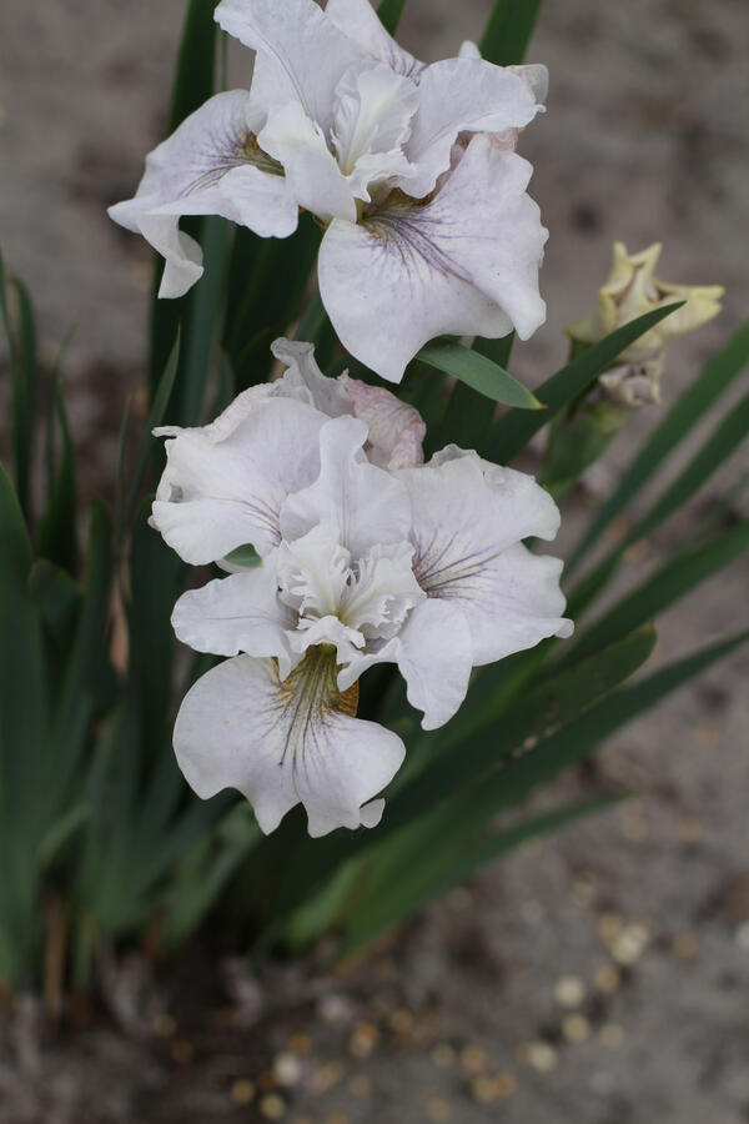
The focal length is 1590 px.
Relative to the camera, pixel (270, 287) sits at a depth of 43.5 centimetres.
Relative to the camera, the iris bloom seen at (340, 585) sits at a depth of 36.3 centimetres.
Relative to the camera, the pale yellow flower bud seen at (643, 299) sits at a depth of 40.8 centimetres.
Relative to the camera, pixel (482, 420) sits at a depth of 39.1 centimetres.
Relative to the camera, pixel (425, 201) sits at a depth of 36.7 centimetres.
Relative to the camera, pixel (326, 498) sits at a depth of 35.1 centimetres.
